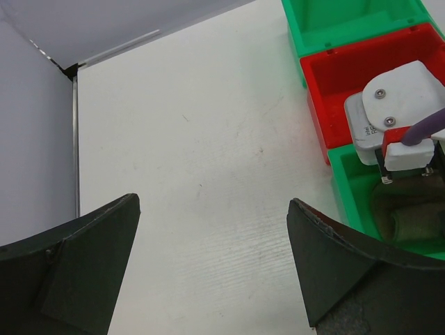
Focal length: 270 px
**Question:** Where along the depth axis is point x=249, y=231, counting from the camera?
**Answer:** 34.0cm.

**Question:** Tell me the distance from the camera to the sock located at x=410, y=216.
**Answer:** 27.2cm.

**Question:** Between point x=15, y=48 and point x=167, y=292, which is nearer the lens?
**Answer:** Point x=167, y=292.

